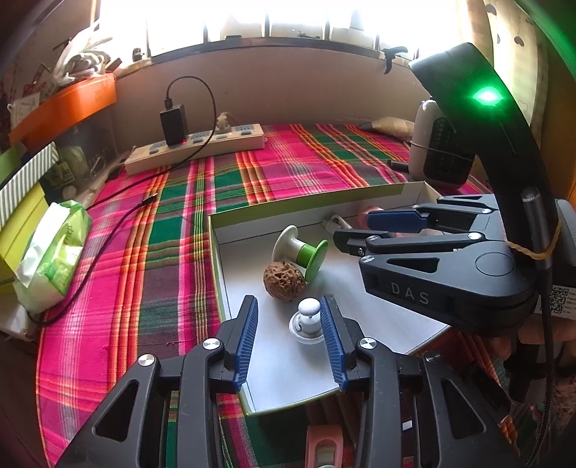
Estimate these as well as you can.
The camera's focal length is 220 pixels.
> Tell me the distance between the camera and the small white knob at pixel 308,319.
12.3 centimeters
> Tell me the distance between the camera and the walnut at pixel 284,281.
14.3 centimeters
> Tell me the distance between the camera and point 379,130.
44.3 centimeters
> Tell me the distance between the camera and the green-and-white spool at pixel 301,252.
15.6 centimeters
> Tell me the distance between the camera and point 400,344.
13.2 centimeters
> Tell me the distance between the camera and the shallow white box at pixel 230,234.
18.9 centimeters
